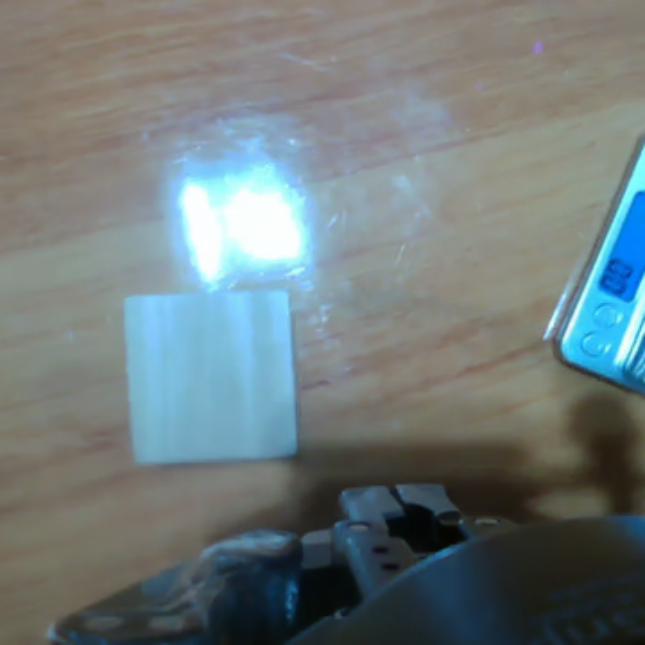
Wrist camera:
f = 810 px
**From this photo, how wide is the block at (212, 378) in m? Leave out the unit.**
0.058

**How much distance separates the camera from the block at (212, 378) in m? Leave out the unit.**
0.286

